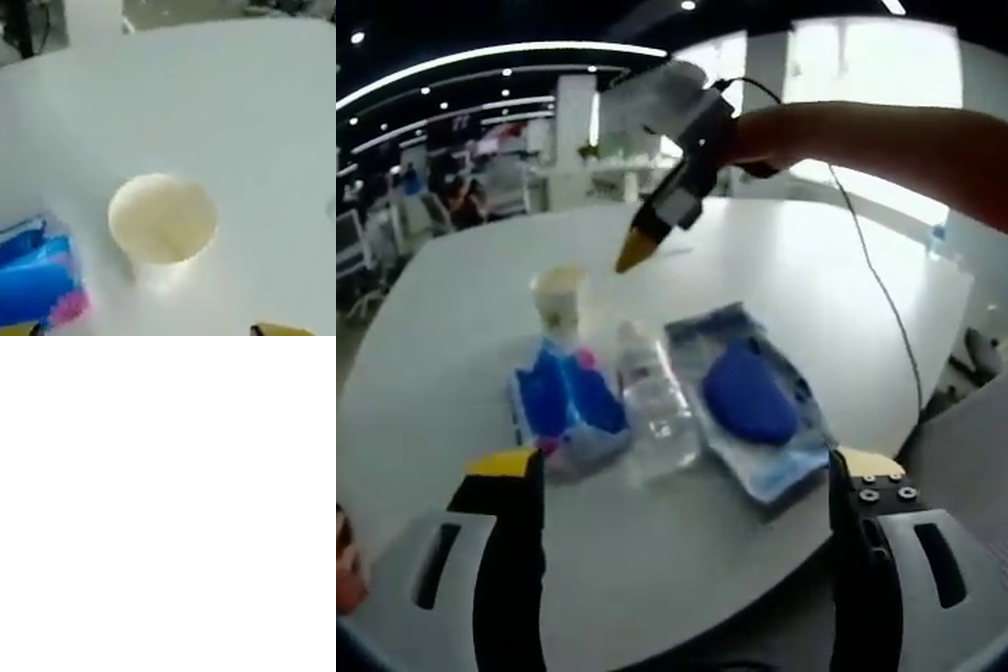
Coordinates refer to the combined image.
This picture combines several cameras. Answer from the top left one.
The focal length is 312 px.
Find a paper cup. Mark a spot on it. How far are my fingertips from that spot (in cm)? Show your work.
Where the fingertips would meet: at (168, 319), depth ≈ 12.8 cm
Paper cup: at (163, 219), depth ≈ 23.0 cm
Forward = object depth - fingertip depth = 23.0 - 12.8 = 10.2 cm
Right of the fingertips ≈ 0.4 cm
Down from the fingertips ≈ -3.5 cm
Straight-line distance = sqrt(forward^2 + right^2 + down^2) = sqrt(10.2^2 + 0.4^2 + (-3.5)^2) = 10.8 cm
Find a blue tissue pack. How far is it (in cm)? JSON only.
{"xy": [2, 294], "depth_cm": 22.1}
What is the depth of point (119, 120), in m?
0.376
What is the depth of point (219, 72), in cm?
45.9
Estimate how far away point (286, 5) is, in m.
2.173
